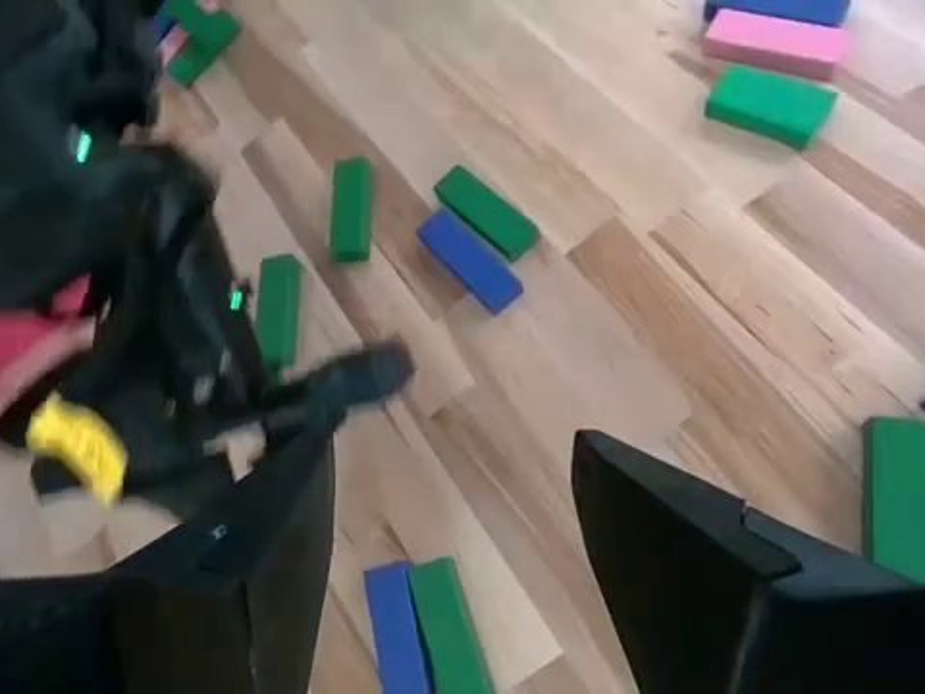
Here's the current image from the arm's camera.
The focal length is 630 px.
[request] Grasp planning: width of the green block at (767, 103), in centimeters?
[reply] 3.5 cm
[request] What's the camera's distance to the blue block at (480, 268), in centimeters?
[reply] 37.9 cm
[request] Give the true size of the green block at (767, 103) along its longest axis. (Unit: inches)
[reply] 2.4 in
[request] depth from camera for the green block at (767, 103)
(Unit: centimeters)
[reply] 35.1 cm
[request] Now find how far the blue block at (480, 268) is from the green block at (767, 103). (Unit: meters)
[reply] 0.186 m
